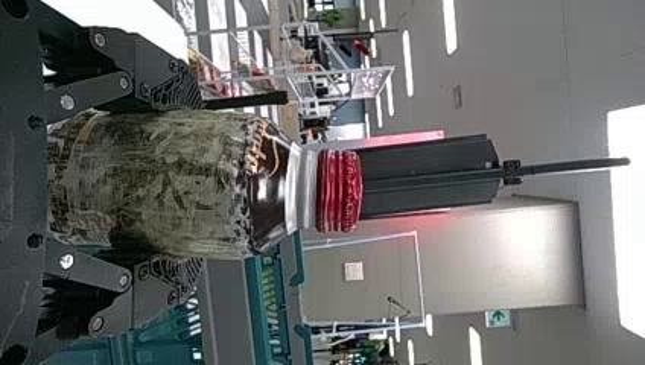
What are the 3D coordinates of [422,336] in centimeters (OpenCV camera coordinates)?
(125.4, 196.6, 413.1)

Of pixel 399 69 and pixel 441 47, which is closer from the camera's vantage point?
pixel 441 47

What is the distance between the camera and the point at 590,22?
2120 mm

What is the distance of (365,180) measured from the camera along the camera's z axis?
1519mm

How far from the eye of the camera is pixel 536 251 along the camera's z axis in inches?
88.06

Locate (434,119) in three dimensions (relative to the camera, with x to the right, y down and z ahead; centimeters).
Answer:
(164.1, -90.9, 483.5)

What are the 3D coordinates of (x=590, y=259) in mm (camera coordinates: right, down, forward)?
(1772, 517, 2153)

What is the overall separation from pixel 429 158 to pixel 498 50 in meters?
2.334

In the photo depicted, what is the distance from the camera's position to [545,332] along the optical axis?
2.650 meters

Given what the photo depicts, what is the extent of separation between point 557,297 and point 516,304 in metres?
0.279

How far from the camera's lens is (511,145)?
118.45 inches

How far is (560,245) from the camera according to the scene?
2.226m

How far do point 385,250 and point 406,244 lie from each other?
15.3cm

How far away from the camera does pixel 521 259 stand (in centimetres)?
224.3

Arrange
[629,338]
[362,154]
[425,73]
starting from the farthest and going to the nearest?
[425,73], [629,338], [362,154]

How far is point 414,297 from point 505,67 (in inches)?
90.38

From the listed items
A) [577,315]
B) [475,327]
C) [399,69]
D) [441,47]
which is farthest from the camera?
[399,69]

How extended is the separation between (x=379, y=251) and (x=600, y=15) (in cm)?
205.3

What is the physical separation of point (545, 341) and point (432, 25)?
4.143m

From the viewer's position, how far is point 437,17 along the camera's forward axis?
14.984ft

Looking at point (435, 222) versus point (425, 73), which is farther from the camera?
point (425, 73)

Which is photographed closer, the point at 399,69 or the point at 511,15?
the point at 511,15

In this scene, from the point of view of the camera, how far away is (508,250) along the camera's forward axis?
2246 millimetres
